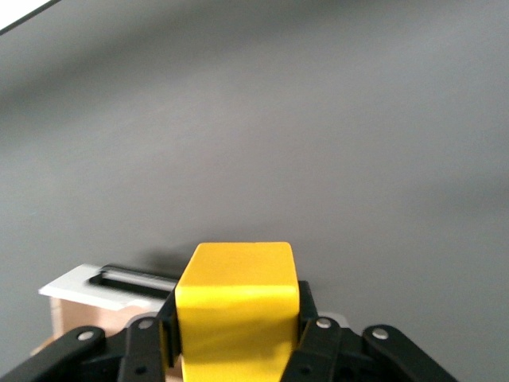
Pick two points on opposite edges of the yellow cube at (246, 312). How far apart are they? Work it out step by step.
True size ≈ 4.9 cm
Edges: (177, 312), (298, 312)
Apparent size = 298 - 177 = 121 px
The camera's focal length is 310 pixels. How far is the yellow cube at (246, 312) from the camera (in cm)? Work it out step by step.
Depth = focal length * true size / apparent size = 310 * 4.9 / 121 = 12.6 cm
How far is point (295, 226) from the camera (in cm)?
54.8
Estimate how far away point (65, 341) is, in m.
0.106
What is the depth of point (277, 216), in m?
0.551
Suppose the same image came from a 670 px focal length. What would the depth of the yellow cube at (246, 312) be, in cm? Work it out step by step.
Depth = focal length * true size / apparent size = 670 * 4.9 / 121 = 27.1 cm
